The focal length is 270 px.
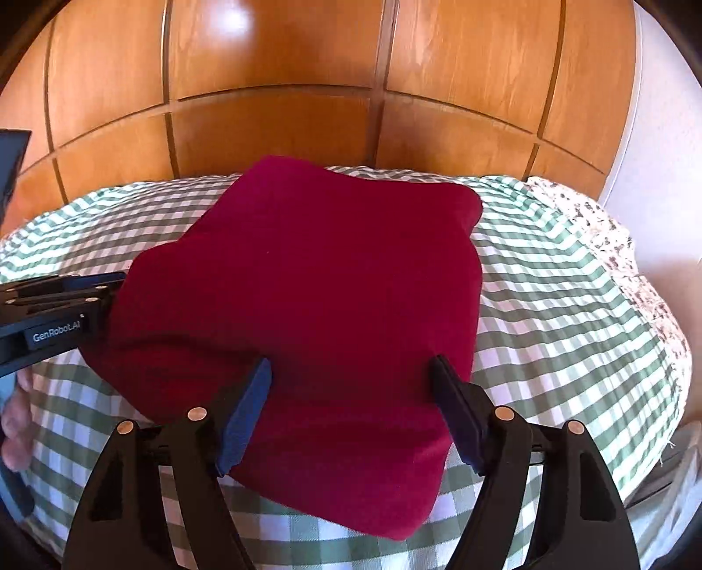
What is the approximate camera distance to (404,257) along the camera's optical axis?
155 mm

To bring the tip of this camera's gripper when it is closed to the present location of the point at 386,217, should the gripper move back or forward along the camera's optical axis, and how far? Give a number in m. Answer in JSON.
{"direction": "forward", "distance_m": 0.052}

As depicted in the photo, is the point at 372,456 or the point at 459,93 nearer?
the point at 372,456

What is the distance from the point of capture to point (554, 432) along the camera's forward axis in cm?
6.3

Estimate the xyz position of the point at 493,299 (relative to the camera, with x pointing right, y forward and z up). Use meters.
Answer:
(0.134, 0.234, -0.006)

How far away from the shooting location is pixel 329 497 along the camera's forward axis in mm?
83

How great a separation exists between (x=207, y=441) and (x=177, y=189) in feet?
1.30

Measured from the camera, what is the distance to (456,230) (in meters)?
0.18

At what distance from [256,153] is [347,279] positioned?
425 millimetres

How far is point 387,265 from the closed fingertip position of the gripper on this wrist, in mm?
58

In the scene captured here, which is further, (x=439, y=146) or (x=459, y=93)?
(x=439, y=146)

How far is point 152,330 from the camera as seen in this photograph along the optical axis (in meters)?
0.11

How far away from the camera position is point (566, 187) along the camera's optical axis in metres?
0.46

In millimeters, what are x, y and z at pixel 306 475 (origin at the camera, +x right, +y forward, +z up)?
(-18, 87, -70)

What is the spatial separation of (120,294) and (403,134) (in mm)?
502

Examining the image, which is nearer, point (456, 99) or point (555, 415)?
point (555, 415)

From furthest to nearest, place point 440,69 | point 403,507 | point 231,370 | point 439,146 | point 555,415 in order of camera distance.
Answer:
point 439,146 → point 440,69 → point 555,415 → point 231,370 → point 403,507

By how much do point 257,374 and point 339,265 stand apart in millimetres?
75

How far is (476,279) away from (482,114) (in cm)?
47.5

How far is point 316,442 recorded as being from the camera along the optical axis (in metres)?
0.10

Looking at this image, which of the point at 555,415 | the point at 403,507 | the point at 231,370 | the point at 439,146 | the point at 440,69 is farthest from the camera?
the point at 439,146

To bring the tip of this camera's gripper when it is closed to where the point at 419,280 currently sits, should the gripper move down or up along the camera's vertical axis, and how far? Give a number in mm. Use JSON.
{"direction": "up", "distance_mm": 43}

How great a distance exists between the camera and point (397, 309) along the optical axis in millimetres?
130

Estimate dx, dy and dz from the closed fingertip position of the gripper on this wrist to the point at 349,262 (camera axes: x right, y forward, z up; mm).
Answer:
(-3, 19, 53)

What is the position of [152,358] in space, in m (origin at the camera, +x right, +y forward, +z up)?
(-0.099, 0.106, -0.033)

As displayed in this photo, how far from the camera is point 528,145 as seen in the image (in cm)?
46.1

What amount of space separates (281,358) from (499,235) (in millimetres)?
336
